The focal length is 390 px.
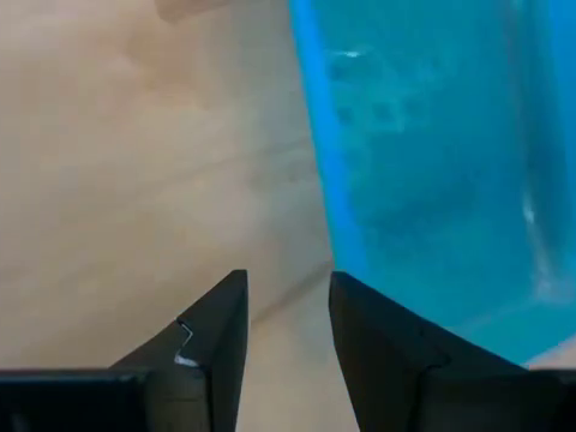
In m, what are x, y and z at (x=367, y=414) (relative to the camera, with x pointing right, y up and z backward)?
(0.016, -0.041, -0.080)

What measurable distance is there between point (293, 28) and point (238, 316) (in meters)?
0.12

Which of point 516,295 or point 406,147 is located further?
point 516,295

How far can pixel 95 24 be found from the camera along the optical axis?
0.390 feet

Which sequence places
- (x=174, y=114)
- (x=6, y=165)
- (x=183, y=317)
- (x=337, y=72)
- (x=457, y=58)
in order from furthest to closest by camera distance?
1. (x=457, y=58)
2. (x=337, y=72)
3. (x=174, y=114)
4. (x=6, y=165)
5. (x=183, y=317)

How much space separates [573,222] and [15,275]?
245 mm

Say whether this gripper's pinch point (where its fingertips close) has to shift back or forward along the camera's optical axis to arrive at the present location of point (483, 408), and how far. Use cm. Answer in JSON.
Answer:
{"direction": "back", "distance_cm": 6.2}

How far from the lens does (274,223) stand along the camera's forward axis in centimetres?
14.7

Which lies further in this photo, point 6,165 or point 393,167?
point 393,167

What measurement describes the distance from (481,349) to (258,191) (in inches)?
3.68

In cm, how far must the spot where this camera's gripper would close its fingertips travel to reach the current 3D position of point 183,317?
4.1

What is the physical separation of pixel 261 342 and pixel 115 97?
10.0 centimetres

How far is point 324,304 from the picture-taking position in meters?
0.16

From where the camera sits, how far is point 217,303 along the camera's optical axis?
0.08 m

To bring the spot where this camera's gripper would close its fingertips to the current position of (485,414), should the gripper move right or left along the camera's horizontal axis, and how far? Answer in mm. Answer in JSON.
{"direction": "right", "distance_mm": 23}

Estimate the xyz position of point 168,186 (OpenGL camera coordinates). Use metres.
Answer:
(-0.041, 0.010, -0.129)

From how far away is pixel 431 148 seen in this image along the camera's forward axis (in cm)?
17.8

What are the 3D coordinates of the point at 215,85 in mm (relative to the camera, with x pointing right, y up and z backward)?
(-26, 46, -136)

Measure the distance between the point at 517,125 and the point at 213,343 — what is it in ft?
0.64

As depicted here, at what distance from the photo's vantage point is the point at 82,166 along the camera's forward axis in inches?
4.62

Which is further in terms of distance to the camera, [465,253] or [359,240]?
[465,253]

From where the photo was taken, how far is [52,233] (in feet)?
0.37

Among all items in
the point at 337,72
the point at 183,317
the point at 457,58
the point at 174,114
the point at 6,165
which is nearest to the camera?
the point at 183,317

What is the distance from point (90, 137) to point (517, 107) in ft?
0.63

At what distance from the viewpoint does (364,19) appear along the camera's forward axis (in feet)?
0.52

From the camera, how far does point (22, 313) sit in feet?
0.36

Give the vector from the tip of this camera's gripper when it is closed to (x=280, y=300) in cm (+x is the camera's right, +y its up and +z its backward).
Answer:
(-0.4, -1.2, -3.8)
